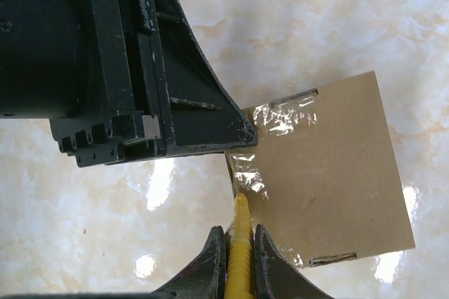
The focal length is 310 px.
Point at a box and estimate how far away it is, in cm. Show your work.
Pixel: (318, 181)
Edges: (295, 95), (334, 261)
Span in pixels = √((334 − 295)² + (261 − 95)²) = 171 px
Physical span ≈ 10.8 cm
Depth = focal length × physical span / span in pixels = 310 × 10.8 / 171 = 19.6 cm
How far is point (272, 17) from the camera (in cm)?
25.0
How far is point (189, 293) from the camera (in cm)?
7.6
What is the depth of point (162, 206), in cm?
28.1
